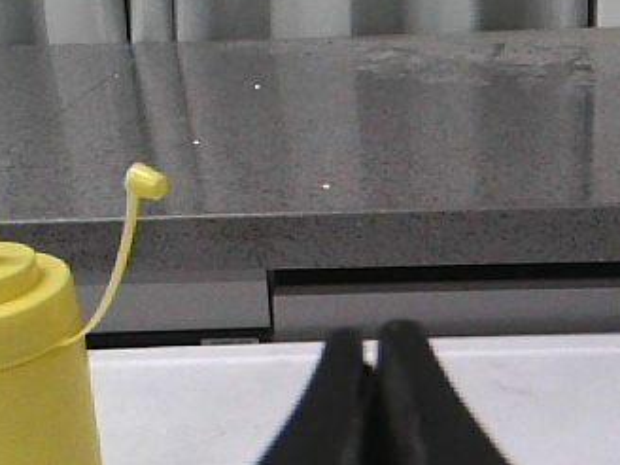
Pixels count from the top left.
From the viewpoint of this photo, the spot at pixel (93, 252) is 62.3 cm away.
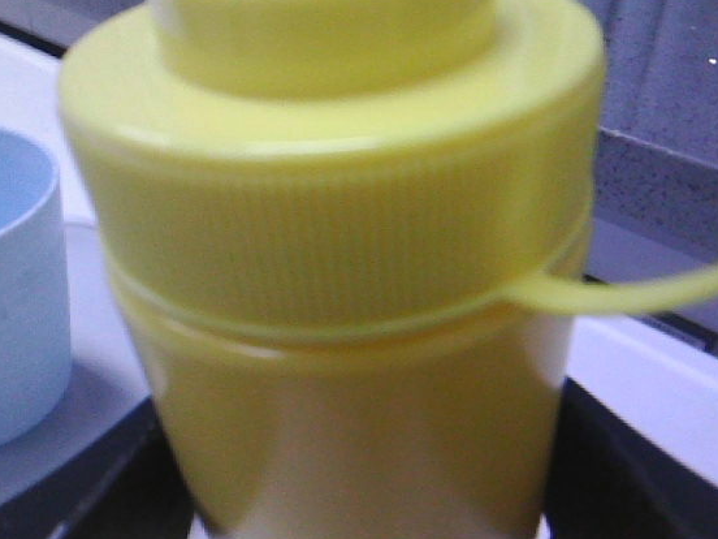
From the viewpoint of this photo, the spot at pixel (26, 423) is 21.0 cm away.
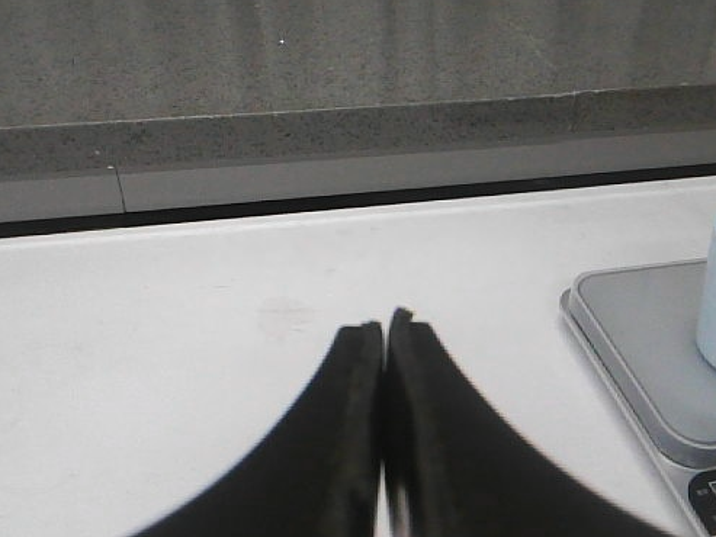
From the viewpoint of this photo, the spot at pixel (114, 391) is 45.1 cm away.
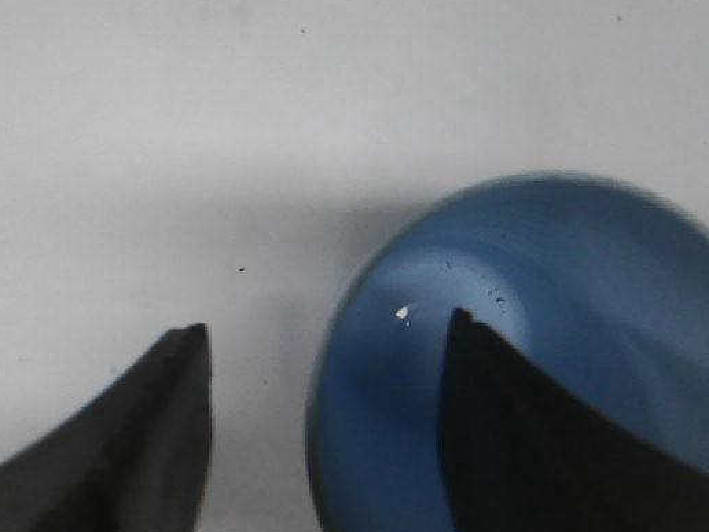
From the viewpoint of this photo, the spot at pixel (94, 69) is 17.1 cm away.
